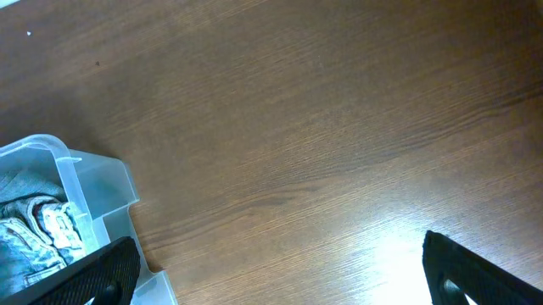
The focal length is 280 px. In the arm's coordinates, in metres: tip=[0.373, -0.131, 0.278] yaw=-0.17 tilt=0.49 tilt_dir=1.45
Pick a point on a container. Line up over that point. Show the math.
Container: at (93, 176)
Spot straight below the gripper: (275, 190)
Gap right in the picture: about -0.193 m
Gap up in the picture: about 0.020 m
Picture right, in the arm's axes = (cos(yaw), sin(yaw)) = (cos(-0.17), sin(-0.17)) = (0.986, -0.169)
Picture up, in the arm's axes = (-sin(yaw), cos(yaw)) = (0.169, 0.986)
Move = gap right * picture right + gap up * picture up = -0.193 * (0.986, -0.169) + 0.020 * (0.169, 0.986) = (-0.187, 0.052) m
Goal = tip + move = (0.373, -0.131) + (-0.187, 0.052) = (0.186, -0.079) m
Distance to move = sqrt((-0.187)^2 + 0.052^2) = 0.194 m
Lined up before moving (within 0.02 m)? 0.194 >= 0.02, so no
